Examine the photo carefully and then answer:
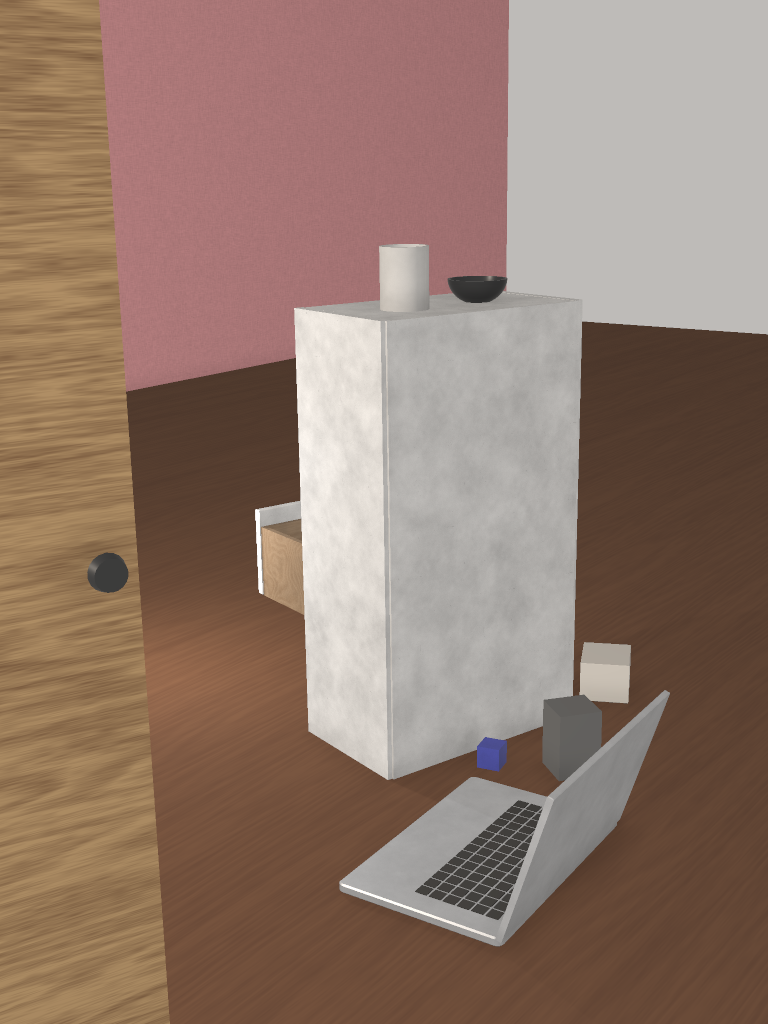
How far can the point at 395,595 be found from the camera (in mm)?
1765

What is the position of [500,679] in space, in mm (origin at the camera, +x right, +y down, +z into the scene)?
(173, 248, 1920)

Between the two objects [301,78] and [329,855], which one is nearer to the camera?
[329,855]

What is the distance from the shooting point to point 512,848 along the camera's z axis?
5.318 feet

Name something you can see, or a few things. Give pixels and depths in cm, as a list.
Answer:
- laptop [492,838]: 164.5 cm
- mug [404,277]: 174.5 cm

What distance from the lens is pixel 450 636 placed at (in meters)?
1.84

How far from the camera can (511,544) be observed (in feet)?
6.15

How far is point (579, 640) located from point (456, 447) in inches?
27.55

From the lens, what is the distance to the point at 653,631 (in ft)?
7.81

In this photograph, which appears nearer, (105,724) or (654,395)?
(105,724)

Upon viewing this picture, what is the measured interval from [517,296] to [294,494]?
5.085 feet

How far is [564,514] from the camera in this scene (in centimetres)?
192.8

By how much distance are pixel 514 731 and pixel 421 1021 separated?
68.6 cm

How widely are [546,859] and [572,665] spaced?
600mm

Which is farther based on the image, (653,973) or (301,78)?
(301,78)

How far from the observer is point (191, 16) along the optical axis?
16.107 ft

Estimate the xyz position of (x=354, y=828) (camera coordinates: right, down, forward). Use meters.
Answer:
(-0.039, 0.416, 1.701)

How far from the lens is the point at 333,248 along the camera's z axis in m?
5.78
